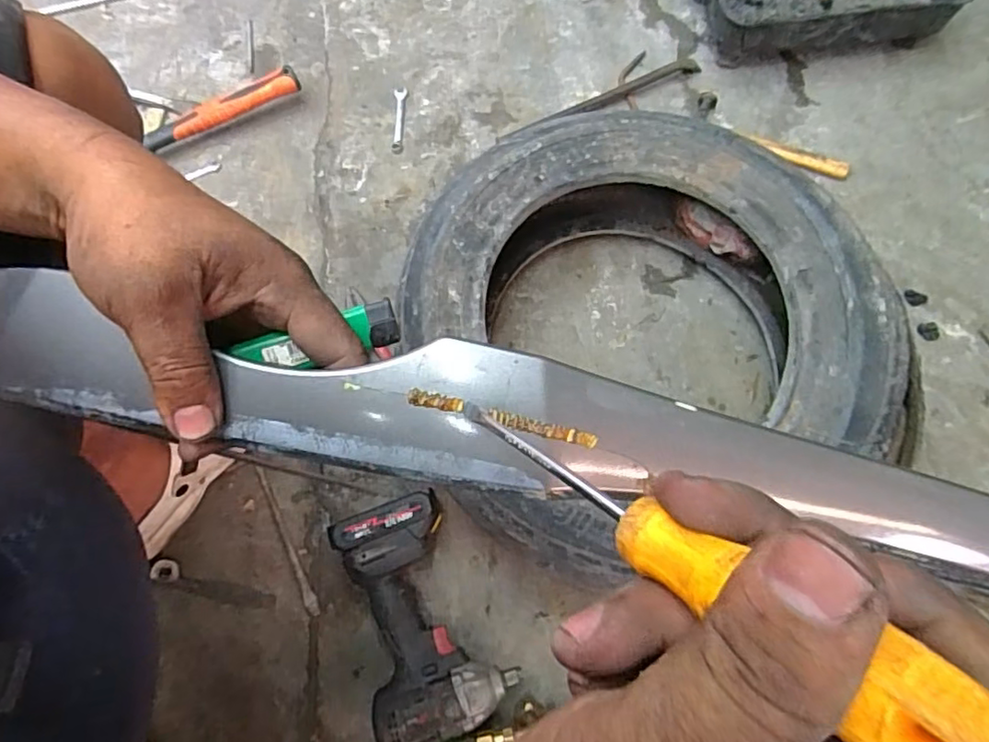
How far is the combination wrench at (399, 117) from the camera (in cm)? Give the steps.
Edges: (401, 88), (398, 153)
Actual size across the view ≈ 10.1 cm
Size in pixels = sqrt((401 - 398)^2 + (153 - 88)^2) = 65 px
Focal length ≈ 590 px
Depth = focal length * actual size / size in pixels = 590 * 10.1 / 65 = 91.7 cm
